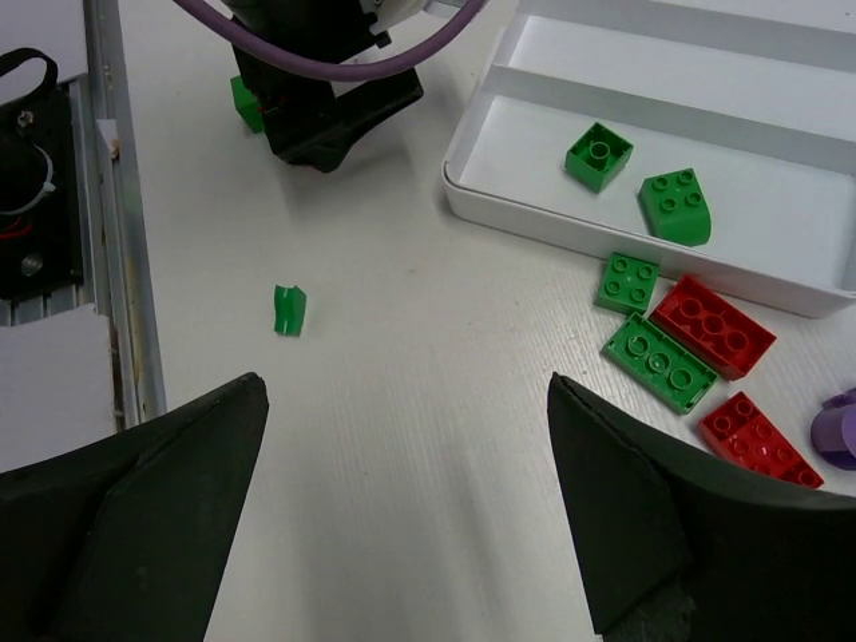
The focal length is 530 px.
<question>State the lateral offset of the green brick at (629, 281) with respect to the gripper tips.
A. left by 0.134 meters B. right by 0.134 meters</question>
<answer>B.</answer>
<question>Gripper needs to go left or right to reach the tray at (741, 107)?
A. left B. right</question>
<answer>B.</answer>
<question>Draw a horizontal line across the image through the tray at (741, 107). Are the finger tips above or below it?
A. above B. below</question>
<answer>B.</answer>
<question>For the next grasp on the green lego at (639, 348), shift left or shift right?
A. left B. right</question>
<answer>B.</answer>
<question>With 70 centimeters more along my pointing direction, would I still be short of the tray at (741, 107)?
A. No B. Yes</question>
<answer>A.</answer>
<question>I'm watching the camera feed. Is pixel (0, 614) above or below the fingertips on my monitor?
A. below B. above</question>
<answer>A.</answer>
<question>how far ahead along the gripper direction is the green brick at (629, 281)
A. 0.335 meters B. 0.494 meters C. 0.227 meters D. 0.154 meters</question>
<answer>D.</answer>
